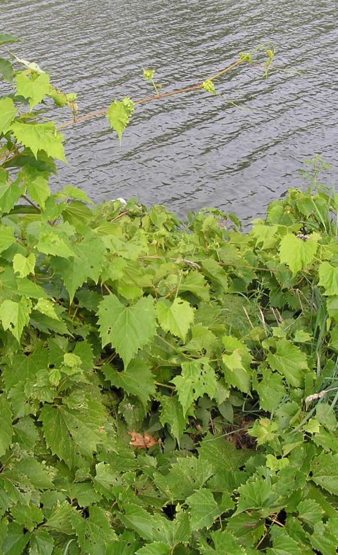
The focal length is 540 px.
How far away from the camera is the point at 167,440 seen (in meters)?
2.83

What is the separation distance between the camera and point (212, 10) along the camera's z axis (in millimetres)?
18656

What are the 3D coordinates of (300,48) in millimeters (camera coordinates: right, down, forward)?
(3629, -6315, 14938)

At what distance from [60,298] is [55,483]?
2.81ft

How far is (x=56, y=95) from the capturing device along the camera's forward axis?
2.42 m

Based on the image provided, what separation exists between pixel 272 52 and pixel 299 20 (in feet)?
53.3

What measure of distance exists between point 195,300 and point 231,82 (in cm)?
1117

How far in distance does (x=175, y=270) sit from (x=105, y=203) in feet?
4.97

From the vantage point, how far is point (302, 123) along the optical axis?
11.4 m

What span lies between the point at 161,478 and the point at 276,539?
1.86 ft

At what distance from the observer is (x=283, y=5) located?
19.2 meters

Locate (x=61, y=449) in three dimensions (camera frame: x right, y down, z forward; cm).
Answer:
(-49, 78, 244)

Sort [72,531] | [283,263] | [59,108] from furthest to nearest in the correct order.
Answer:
1. [59,108]
2. [283,263]
3. [72,531]

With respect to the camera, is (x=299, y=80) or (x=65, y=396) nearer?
(x=65, y=396)

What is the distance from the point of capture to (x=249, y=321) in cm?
338

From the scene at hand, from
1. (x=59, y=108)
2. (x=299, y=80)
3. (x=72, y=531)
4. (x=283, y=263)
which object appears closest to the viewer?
(x=72, y=531)

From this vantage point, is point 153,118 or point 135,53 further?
point 135,53

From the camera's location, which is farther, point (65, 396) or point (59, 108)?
point (59, 108)

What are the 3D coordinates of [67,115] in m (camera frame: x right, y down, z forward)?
(-2.10, -3.36, 11.23)

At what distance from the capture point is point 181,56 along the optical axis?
1468cm

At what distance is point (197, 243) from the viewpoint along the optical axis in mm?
3834

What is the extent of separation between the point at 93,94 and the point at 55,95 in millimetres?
10391

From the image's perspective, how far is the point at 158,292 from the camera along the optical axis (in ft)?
9.47
